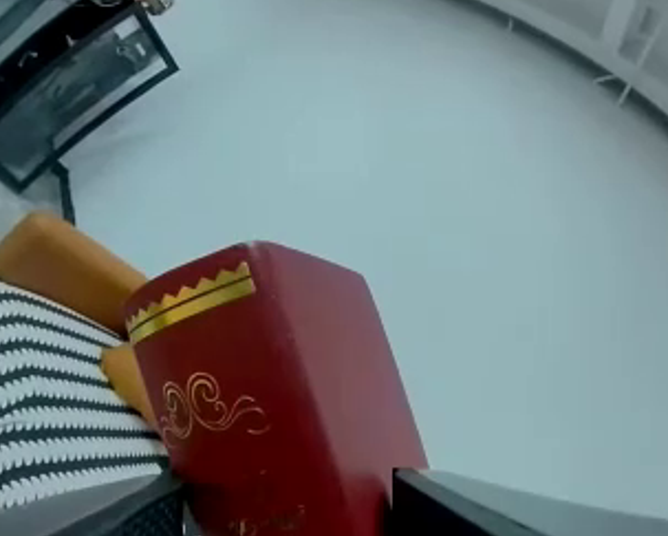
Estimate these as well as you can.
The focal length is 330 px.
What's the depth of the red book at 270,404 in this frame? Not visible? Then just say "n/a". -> 7 cm or so.
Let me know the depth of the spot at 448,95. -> 150 cm from the camera.
